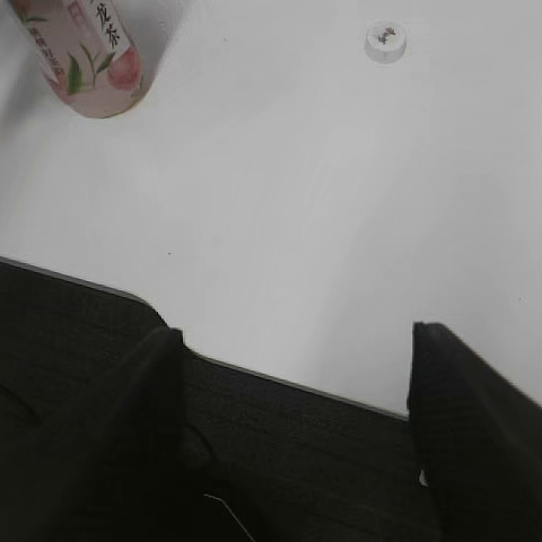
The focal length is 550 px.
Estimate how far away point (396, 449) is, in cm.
105.5
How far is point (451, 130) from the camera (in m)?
0.38
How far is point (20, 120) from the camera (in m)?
0.40
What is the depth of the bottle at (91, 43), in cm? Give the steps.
Physical span ≈ 5.6 cm
Edges: (42, 67), (123, 28)
Apparent span = sqrt((123 - 42)^2 + (67 - 28)^2) = 90 px
Depth = focal length * physical span / apparent span = 550 * 5.6 / 90 = 34.2 cm
